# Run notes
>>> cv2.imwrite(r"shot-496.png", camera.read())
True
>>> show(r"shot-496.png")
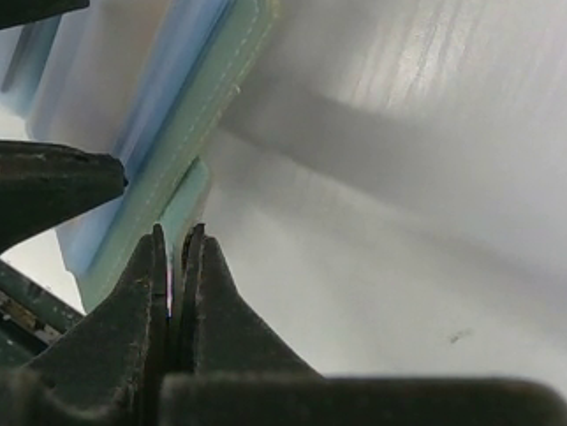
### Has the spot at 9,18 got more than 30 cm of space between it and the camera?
nope

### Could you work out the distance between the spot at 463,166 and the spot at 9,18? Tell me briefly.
About 11.9 cm, straight-line.

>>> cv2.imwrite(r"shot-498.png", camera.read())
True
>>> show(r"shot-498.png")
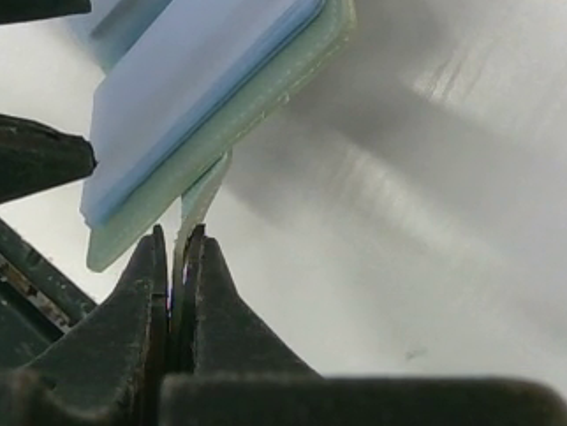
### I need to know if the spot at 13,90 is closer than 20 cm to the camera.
nope

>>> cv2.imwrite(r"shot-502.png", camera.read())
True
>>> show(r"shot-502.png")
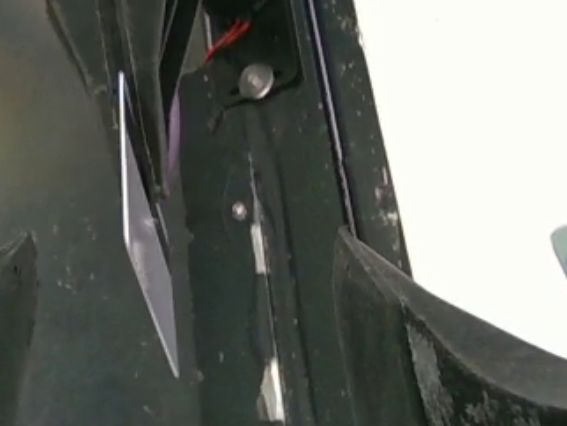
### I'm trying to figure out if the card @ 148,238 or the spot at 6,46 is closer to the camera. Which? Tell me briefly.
Closer: the card @ 148,238

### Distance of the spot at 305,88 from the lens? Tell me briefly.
The depth is 50.4 cm.

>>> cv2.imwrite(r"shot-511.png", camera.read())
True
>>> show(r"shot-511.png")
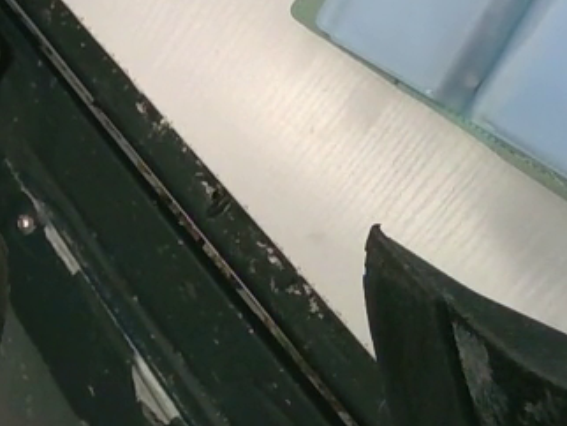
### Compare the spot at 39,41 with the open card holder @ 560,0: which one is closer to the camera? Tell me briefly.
The closer one is the open card holder @ 560,0.

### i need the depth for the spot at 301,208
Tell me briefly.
Depth: 29.7 cm.

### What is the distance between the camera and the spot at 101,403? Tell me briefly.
Approximately 36.6 cm.

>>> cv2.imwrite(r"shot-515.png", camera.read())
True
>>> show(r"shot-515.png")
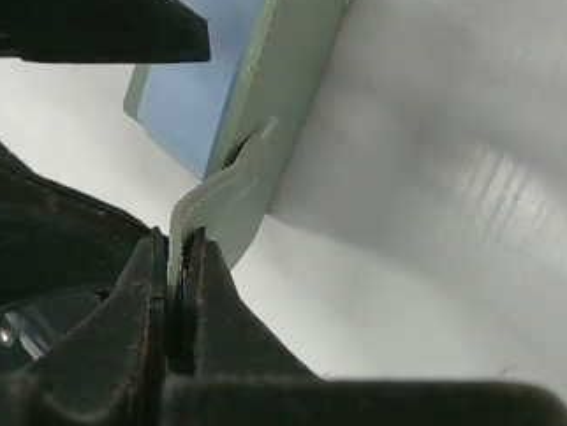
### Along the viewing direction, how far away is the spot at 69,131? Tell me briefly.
Looks like 32.9 cm.

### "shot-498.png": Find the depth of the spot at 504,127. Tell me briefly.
I'd say 18.0 cm.

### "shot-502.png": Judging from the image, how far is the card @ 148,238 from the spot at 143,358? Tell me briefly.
Roughly 33.8 cm.

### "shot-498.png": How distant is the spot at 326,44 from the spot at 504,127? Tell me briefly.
Estimated: 6.6 cm.

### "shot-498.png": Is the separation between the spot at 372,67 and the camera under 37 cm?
yep

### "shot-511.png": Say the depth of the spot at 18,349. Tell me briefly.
40.2 cm.

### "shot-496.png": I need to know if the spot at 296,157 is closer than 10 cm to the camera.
nope

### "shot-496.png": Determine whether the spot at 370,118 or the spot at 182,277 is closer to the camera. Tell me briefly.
The closer one is the spot at 182,277.

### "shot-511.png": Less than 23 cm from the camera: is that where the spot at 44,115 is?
nope

